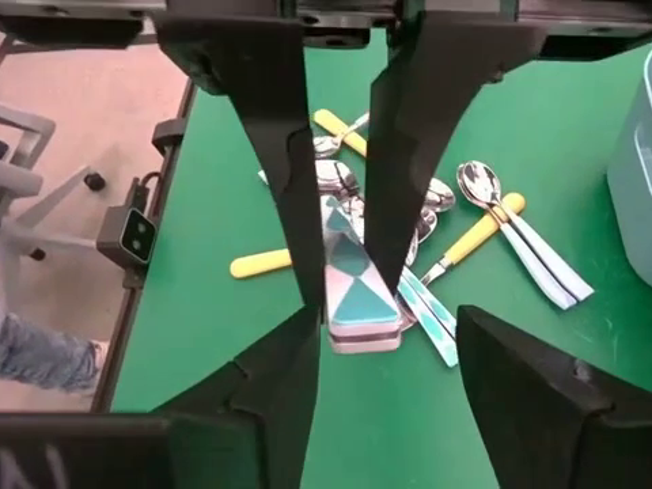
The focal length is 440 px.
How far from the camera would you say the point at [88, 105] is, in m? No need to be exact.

approx. 1.91 meters

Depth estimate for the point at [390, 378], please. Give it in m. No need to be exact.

approx. 0.34 meters

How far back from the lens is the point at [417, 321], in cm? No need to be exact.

approx. 35 centimeters

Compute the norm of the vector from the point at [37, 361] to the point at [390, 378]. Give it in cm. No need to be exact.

approx. 98 centimeters

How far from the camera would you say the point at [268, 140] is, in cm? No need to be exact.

approx. 10 centimeters

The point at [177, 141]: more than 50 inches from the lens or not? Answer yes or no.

no

